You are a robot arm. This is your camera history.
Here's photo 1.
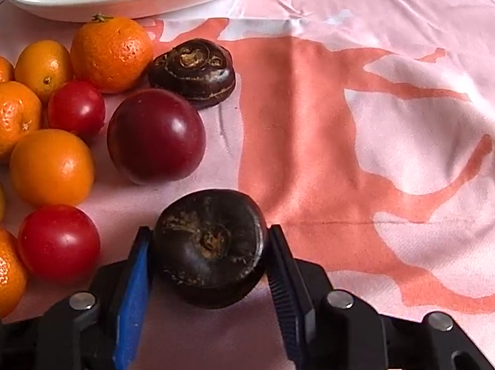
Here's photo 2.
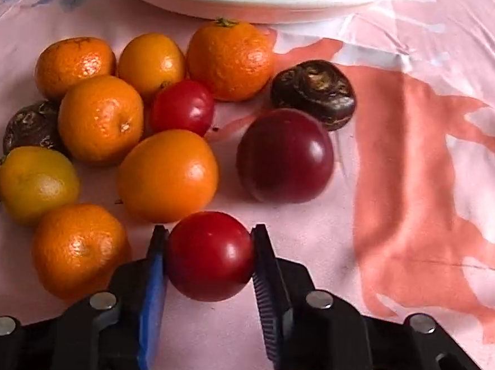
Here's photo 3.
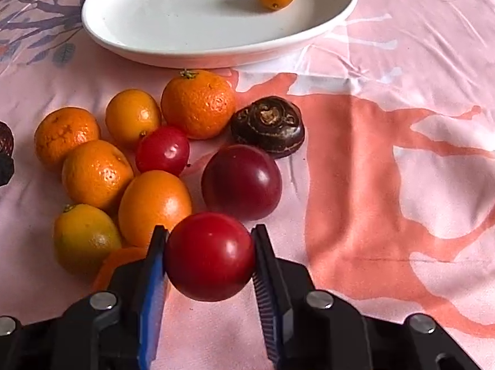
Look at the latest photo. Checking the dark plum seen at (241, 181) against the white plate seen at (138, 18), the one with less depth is the dark plum.
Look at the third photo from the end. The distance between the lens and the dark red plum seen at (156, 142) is 5 inches.
